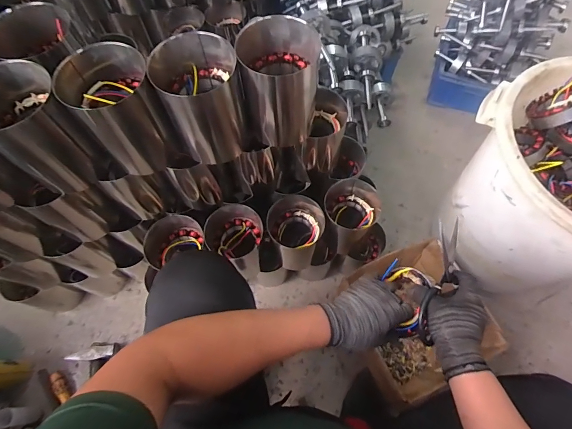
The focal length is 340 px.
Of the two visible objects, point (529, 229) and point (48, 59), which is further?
point (529, 229)

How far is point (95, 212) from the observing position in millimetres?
665

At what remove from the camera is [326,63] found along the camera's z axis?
2.432 ft

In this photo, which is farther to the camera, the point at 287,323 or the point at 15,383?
the point at 15,383

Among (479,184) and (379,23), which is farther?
(379,23)

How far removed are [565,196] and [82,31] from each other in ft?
3.326

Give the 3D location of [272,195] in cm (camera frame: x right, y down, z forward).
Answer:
(-2.9, -4.2, 75.0)

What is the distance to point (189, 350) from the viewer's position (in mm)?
391

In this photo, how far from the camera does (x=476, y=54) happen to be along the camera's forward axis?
1049mm

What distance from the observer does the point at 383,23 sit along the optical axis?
3.287 feet

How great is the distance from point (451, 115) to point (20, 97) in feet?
3.866

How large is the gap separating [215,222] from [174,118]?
31.9 centimetres

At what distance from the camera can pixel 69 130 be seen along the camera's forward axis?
51.3 centimetres

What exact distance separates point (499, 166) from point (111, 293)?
3.329 ft

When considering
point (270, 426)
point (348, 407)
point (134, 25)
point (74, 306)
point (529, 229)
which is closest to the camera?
point (270, 426)

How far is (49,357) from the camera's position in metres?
0.893

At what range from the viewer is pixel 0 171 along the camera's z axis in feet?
1.893

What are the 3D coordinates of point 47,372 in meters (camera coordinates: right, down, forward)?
(-0.590, 0.392, 0.866)

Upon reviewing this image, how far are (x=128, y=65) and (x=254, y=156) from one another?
25.3 centimetres

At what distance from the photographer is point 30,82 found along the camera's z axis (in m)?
0.519

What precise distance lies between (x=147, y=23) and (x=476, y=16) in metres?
1.015

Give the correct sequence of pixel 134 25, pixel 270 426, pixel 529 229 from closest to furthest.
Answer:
pixel 270 426
pixel 529 229
pixel 134 25

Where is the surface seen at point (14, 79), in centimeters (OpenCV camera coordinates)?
(-39.0, -19.3, 50.2)
